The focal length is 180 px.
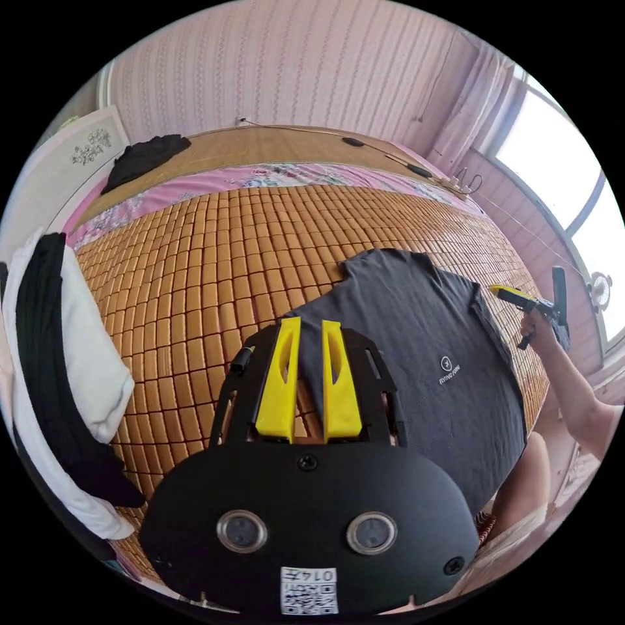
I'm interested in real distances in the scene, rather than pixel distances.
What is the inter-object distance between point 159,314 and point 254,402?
0.905ft

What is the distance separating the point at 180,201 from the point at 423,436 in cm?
75.4

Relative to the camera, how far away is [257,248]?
0.315 m

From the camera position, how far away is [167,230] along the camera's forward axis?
0.308 metres

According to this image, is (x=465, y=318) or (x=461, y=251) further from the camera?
(x=461, y=251)

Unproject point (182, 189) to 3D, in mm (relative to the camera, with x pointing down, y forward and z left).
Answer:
(-398, 392, 412)

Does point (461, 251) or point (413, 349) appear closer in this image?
point (413, 349)

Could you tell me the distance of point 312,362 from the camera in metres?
0.238

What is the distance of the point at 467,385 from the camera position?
267 mm

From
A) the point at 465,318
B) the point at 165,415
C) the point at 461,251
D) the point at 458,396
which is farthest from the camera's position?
the point at 461,251

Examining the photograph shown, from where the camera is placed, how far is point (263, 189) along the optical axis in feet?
1.366

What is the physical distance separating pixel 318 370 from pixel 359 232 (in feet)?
1.048

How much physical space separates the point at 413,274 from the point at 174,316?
456mm

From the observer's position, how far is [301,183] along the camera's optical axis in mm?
462

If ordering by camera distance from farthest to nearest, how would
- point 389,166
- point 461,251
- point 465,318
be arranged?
point 389,166
point 461,251
point 465,318

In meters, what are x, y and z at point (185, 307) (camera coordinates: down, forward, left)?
(-0.015, 0.243, 0.202)

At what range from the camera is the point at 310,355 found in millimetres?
241

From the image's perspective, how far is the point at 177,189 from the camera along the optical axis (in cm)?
38.9

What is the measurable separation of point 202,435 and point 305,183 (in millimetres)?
632

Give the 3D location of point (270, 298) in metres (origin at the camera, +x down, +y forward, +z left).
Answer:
(-0.029, 0.274, 0.069)

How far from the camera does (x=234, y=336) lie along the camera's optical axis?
238mm

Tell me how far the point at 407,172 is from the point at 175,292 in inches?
45.62

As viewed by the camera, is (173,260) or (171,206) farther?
(171,206)
